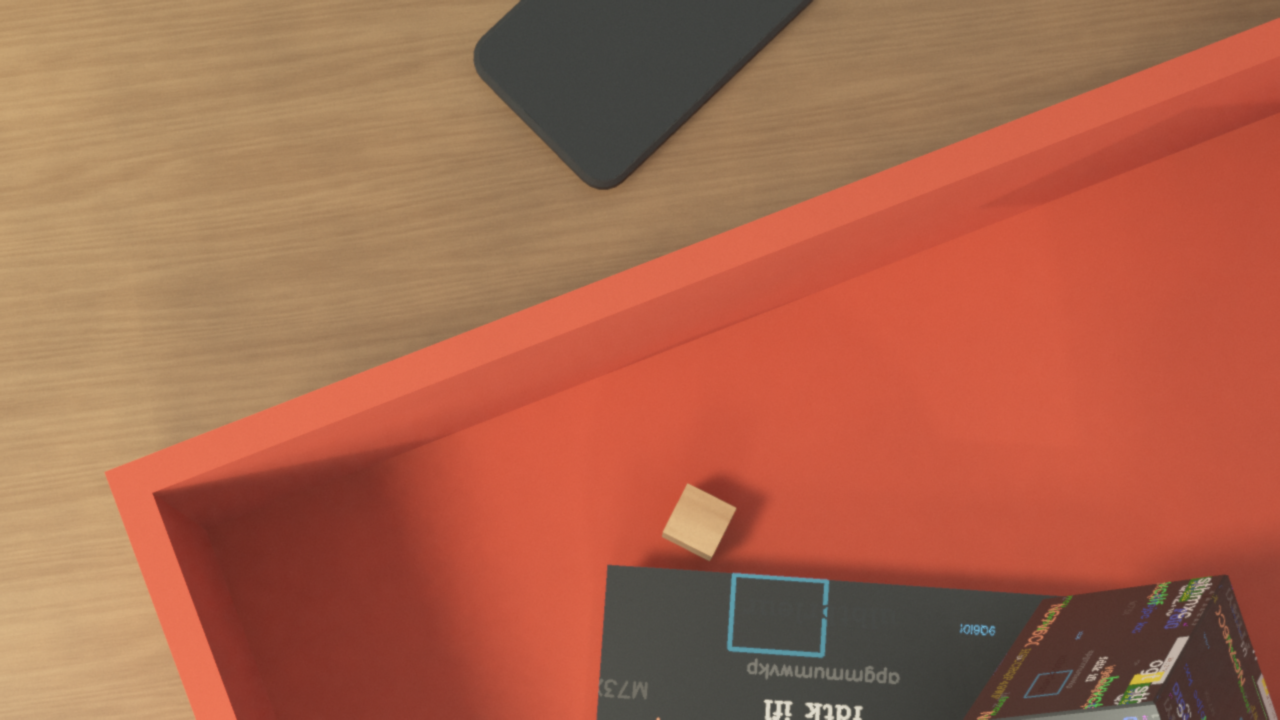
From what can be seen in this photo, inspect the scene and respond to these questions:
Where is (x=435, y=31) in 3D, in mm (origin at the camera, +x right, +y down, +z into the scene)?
(-70, -112, 999)

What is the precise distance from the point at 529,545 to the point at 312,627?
76mm

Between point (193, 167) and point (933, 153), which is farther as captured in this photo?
point (193, 167)

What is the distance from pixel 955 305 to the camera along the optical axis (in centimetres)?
98.4

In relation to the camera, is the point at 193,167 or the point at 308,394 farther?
the point at 193,167

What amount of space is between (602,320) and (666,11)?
0.166 m

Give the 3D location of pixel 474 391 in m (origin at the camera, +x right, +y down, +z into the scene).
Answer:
(-0.051, 0.010, 0.905)

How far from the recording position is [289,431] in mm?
857

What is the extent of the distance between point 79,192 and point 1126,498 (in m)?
0.367

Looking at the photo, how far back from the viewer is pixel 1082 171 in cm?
95.1

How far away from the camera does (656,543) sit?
3.185 feet

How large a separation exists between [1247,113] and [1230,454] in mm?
114

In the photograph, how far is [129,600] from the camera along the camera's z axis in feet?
3.179

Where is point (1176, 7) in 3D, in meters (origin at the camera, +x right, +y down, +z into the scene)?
(0.184, -0.121, 1.004)

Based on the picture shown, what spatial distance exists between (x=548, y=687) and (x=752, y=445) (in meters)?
0.105

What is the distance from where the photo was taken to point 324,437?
878 mm

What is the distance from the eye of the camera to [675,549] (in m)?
0.971

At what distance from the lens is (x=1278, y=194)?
0.991 meters

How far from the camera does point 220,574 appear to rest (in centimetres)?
96.0

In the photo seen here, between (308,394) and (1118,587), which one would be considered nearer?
(308,394)

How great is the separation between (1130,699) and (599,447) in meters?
0.221
